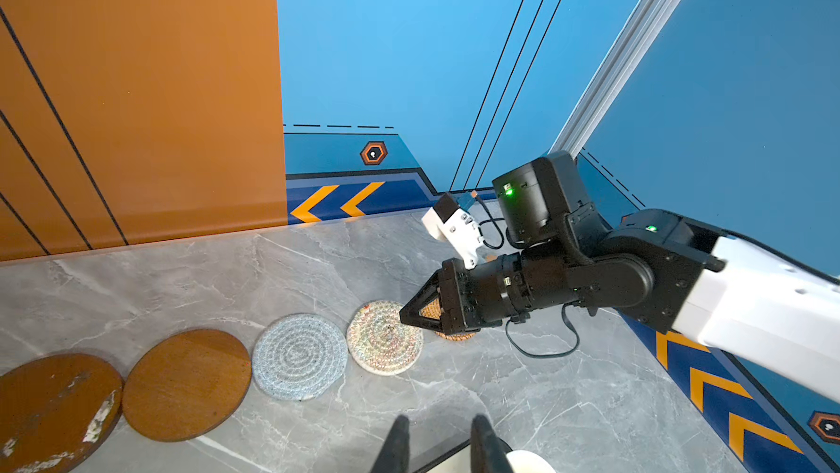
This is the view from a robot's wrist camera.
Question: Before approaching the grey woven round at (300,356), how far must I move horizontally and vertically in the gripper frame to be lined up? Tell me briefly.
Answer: It's 17.0 centimetres left and 19.3 centimetres down.

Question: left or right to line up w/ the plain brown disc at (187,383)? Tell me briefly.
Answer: Left.

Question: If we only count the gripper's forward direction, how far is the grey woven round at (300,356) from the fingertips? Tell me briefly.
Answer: 23.7 centimetres more.

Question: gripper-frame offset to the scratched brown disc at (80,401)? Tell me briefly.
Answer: It's 33.8 centimetres left, 16.3 centimetres down and 15.1 centimetres forward.

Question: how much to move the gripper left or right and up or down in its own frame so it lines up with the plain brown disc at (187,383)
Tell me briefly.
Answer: It's 26.4 centimetres left and 17.6 centimetres down.

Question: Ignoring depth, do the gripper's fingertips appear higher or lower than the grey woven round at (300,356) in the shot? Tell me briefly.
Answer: The gripper's fingertips are lower in the shot.

